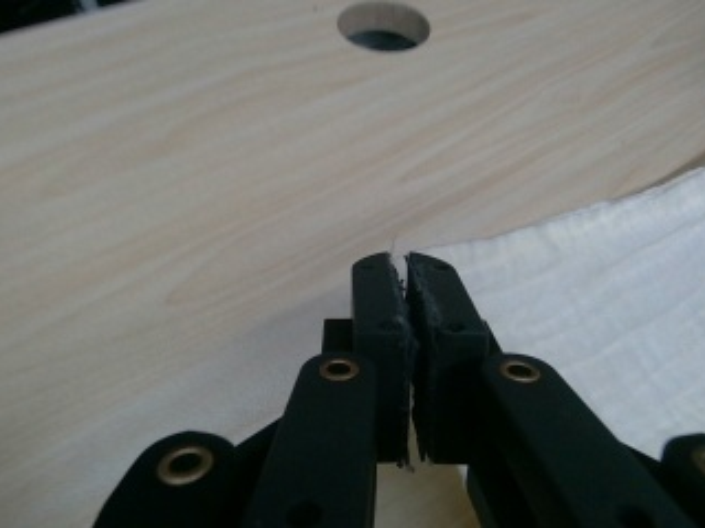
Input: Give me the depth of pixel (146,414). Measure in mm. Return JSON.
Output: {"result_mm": 142}
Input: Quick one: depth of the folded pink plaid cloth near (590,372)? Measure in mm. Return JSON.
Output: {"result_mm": null}
